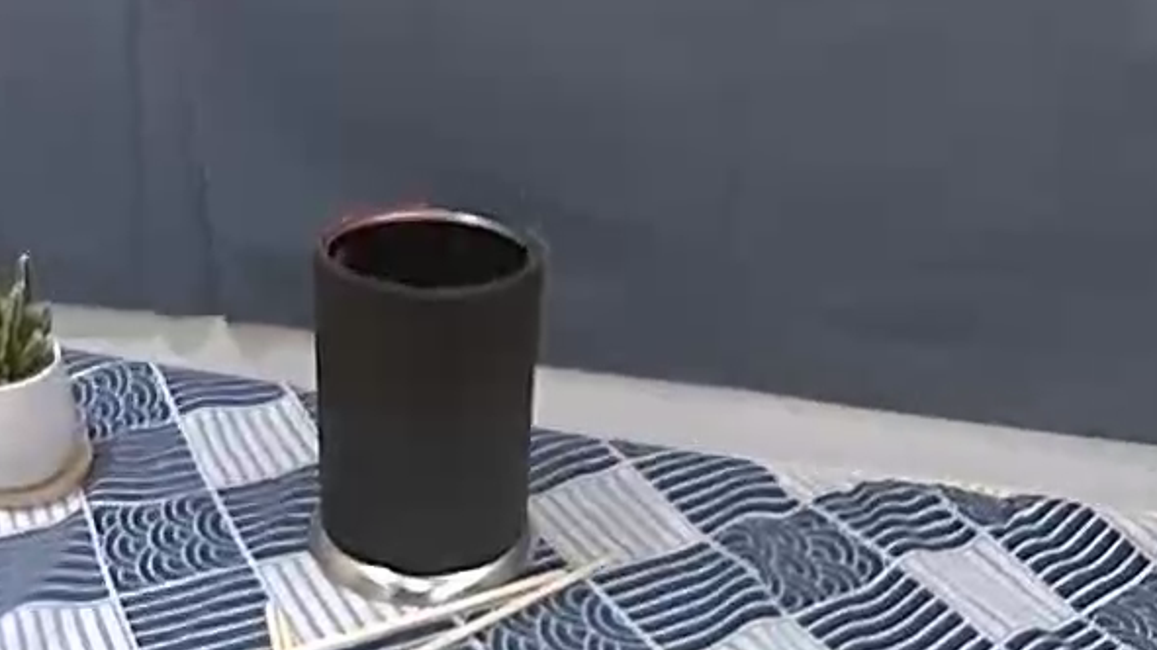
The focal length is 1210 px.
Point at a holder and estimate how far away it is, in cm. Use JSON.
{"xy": [427, 416], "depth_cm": 53.2}
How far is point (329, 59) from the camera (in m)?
0.703
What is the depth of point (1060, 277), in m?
0.709
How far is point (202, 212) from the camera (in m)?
0.761
